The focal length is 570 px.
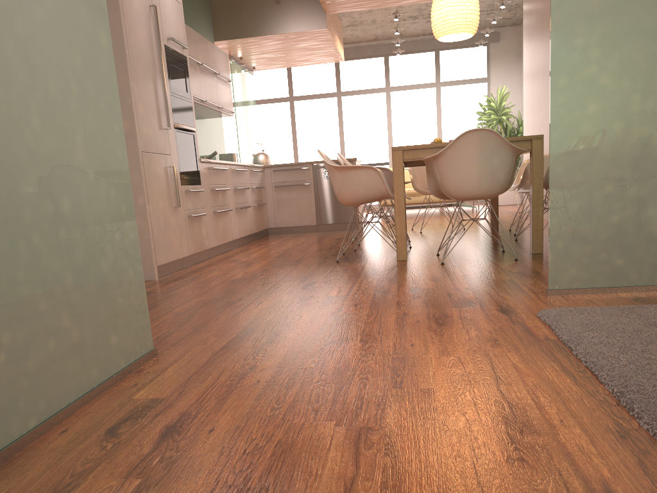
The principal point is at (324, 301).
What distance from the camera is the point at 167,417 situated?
1.51 m

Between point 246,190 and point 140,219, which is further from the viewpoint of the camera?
point 246,190

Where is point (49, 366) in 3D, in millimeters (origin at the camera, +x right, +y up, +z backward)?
(-731, -174, -1507)

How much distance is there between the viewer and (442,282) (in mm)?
3164

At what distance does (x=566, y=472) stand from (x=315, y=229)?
6.45 meters

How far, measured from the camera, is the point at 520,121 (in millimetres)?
9891

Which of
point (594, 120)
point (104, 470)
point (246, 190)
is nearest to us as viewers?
point (104, 470)

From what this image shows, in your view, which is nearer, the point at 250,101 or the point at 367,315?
the point at 367,315

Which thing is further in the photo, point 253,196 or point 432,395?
point 253,196

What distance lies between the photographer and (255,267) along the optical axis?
438 centimetres

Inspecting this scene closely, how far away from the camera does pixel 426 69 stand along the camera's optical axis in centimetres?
1153

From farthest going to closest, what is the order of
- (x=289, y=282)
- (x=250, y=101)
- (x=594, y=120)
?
1. (x=250, y=101)
2. (x=289, y=282)
3. (x=594, y=120)

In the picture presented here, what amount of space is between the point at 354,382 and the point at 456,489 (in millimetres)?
639

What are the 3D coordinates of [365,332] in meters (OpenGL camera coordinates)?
(0.16, -0.12, -2.22)

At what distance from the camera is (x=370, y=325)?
7.66 feet

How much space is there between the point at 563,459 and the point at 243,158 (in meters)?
8.49

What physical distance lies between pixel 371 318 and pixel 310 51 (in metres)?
7.40

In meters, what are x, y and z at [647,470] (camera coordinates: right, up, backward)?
(0.61, -0.32, -1.08)

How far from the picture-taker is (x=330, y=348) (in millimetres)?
2046

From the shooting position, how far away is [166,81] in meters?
4.41

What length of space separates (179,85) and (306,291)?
251 centimetres

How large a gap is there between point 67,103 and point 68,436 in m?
0.94

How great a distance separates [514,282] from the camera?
3031 millimetres
